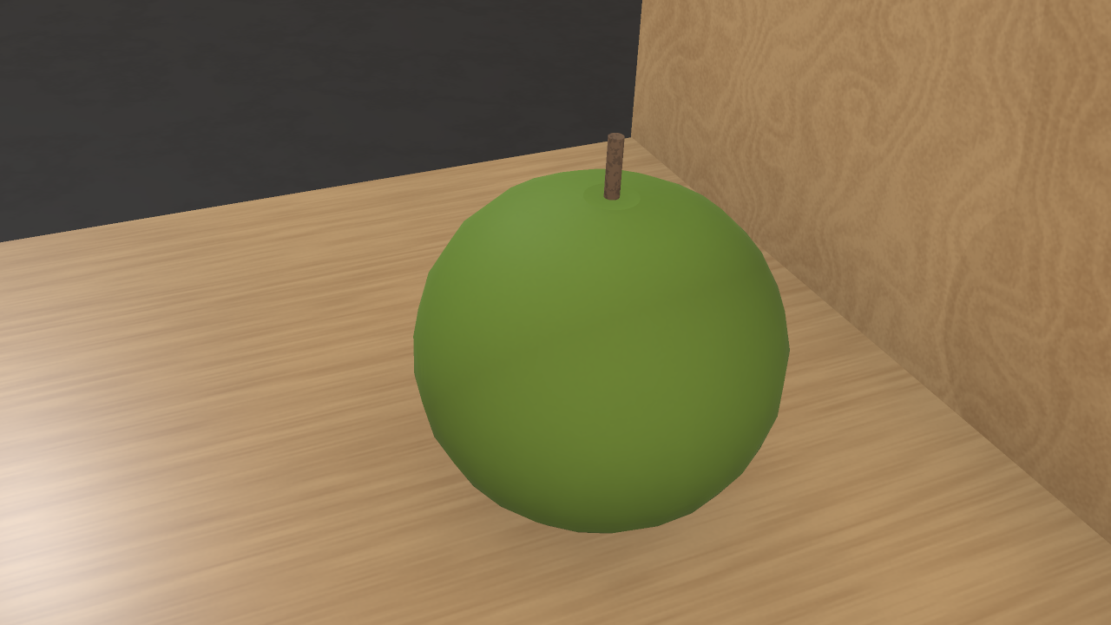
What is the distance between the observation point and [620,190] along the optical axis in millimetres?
189

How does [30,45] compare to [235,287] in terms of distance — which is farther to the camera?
[30,45]

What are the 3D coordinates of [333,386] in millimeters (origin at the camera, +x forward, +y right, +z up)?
(240, -43, -15)

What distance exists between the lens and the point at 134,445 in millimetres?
223

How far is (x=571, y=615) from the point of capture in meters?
0.193

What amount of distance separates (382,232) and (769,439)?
110 millimetres

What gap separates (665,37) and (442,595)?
0.172m

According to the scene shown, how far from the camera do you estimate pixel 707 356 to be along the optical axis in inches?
7.01

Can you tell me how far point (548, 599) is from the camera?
7.71 inches

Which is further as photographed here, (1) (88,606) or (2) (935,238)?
(2) (935,238)

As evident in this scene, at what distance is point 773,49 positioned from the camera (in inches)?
10.74

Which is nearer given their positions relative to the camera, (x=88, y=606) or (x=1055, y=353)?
(x=88, y=606)

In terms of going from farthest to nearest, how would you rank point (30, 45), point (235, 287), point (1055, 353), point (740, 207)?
point (30, 45), point (740, 207), point (235, 287), point (1055, 353)

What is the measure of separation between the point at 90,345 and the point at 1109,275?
0.627ft

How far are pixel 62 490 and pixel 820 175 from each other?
0.539ft

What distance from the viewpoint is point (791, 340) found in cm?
26.1

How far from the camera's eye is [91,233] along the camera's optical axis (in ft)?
0.938

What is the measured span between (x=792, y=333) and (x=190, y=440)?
12.5 cm

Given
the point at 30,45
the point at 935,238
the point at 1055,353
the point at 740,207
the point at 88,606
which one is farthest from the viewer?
the point at 30,45

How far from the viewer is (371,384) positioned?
24.2 cm

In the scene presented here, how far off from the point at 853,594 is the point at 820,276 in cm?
9.3

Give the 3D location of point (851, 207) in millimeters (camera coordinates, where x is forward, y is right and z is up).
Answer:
(259, 62, 22)

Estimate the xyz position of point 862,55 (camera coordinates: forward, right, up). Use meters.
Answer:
(0.246, 0.061, 0.051)
